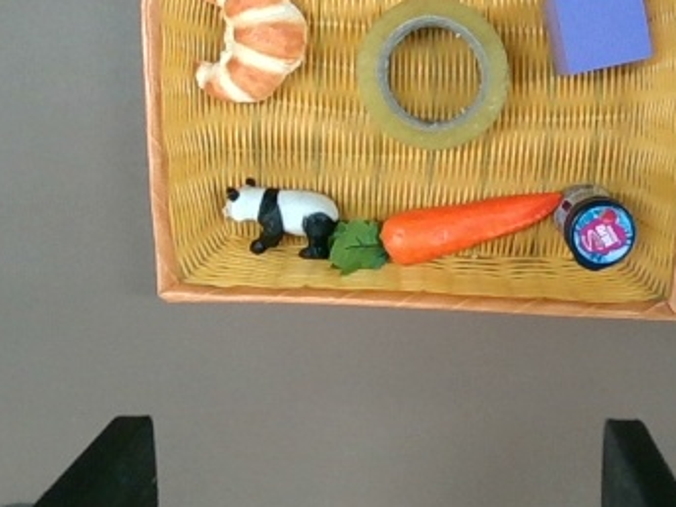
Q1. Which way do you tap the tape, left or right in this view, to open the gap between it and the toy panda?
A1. right

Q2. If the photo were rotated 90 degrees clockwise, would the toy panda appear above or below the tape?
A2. above

